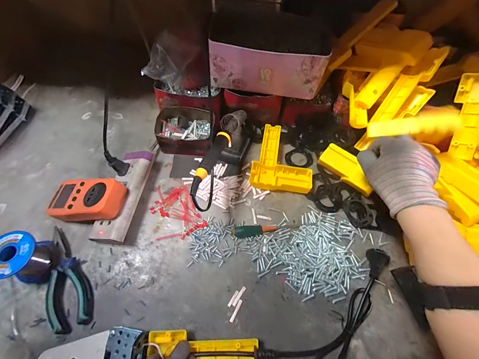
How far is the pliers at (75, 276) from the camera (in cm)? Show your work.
Edges: (60, 228), (60, 334)
Real size parallel to the image plane ≈ 16.3 cm
Size in pixels = 334 − 228 = 106 px
Focal length ≈ 220 px
Distance = focal length × real size ÷ size in pixels = 220 × 16.3 ÷ 106 = 33.8 cm
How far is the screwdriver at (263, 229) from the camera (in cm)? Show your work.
Edges: (232, 229), (298, 227)
Real size parallel to the image plane ≈ 11.5 cm
Size in pixels = √((298 − 232)² + (229 − 227)²) = 66 px
Distance = focal length × real size ÷ size in pixels = 220 × 11.5 ÷ 66 = 38.3 cm
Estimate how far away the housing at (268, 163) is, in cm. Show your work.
Edges: (279, 125), (279, 191)
Real size parallel to the image plane ≈ 13.5 cm
Size in pixels = 191 − 125 = 66 px
Distance = focal length × real size ÷ size in pixels = 220 × 13.5 ÷ 66 = 45.0 cm
